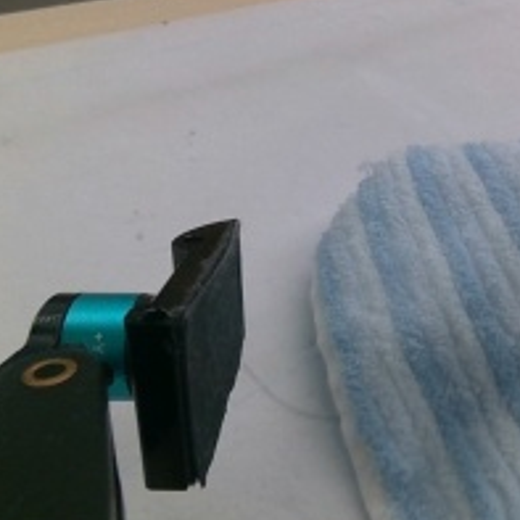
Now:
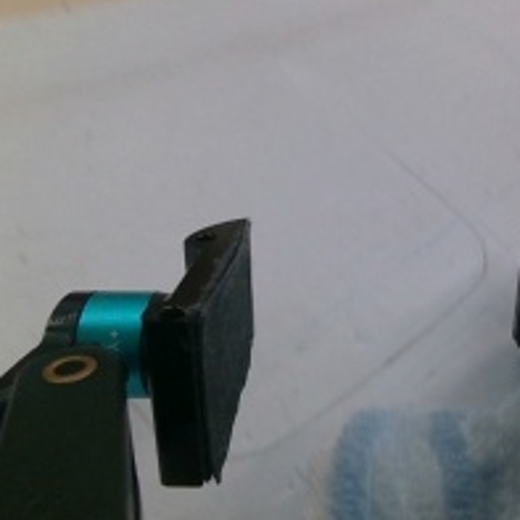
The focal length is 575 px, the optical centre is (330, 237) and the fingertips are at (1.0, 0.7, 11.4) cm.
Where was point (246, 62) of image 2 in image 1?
[326, 68]
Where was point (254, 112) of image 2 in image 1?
[336, 112]
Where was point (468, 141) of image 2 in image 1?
out of view
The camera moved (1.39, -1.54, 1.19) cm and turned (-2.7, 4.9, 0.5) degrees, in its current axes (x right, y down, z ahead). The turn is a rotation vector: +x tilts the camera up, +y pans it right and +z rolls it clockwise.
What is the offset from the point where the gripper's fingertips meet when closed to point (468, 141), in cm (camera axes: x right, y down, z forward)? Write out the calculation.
Match in image 1: out of view, so can't triangulate
Estimated depth ≈ 27.5 cm
Right of the camera = (x − centre x) × depth / focal length = (468 − 330) × 27.5 / 575 = 6.6 cm
Down from the camera = (y − centre y) × depth / focal length = (141 − 237) × 27.5 / 575 = -4.6 cm
Offset = (right, down, depth) − fingertips = (6.6, -4.6, 27.5) − (1.0, 0.7, 11.4) = (5.6, -5.3, 16.1) cm
Would the fingertips close on that exact spot? no
